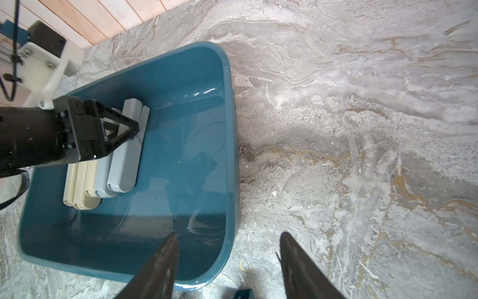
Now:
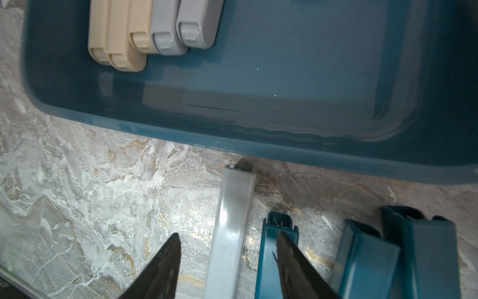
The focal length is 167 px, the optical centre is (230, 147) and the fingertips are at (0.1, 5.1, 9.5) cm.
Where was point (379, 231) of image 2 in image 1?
out of view
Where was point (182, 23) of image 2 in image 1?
[110, 184]
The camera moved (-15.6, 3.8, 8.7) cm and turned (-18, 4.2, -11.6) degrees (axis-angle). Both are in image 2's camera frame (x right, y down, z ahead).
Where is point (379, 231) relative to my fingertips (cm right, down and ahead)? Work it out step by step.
In image 1: out of view, so can't triangulate
Estimated depth ≈ 14.0 cm
Right of the camera ≈ 12.5 cm
Down from the camera ≈ 6.6 cm
From the fingertips = (right, down, depth) − fingertips = (12.5, 6.6, 14.0) − (0.1, 5.1, 9.5) = (12.4, 1.5, 4.5) cm
Between the fingers? no
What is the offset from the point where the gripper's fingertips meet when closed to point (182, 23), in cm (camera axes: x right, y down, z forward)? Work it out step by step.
In image 1: (110, 184)
Lens distortion: small
Corrected for the turn = (110, 184) rotated by (18, -4.2, 11.6) degrees = (90, 104)
Disparity in x = 90 − 182 = -92 px
Pixels from centre = 90 − 230 = -140 px
Depth = (focal length × move right − pixels from centre × move ahead) / disparity = (167 × (-15.6) − (-140) × 8.7) / (-92) = (-2605.2 − (-1218)) / (-92) = -1387.2 / (-92) = 15.1 cm
Right of the camera ≈ -4.3 cm
Down from the camera ≈ -10.4 cm
From the fingertips = (right, down, depth) − fingertips = (-4.3, -10.4, 15.1) − (0.1, 5.1, 9.5) = (-4.4, -15.5, 5.6) cm
Between the fingers? no
